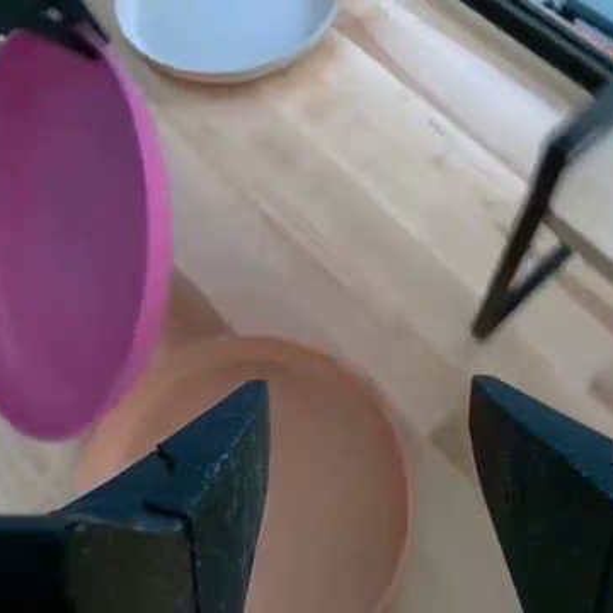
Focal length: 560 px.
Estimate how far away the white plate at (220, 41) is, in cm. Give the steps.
Physical size ≈ 15.3 cm
Opposite edges: (130, 40), (317, 40)
Apparent size = 317 - 130 = 187 px
Depth = focal length × physical size / apparent size = 560 × 15.3 / 187 = 45.8 cm
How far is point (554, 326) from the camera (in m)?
0.353
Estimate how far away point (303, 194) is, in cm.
39.6
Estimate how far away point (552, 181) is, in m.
0.205
